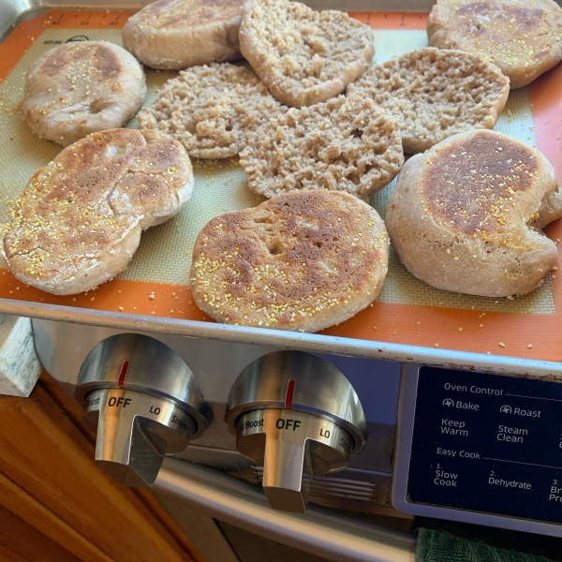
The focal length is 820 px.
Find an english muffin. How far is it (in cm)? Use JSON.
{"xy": [290, 262], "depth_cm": 42.3}
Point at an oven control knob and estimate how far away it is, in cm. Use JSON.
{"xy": [294, 422], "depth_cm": 35.6}
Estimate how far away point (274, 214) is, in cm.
44.4
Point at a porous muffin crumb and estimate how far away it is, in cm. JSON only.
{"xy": [326, 150], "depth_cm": 48.2}
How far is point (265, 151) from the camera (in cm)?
49.5
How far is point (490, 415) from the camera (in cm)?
35.6
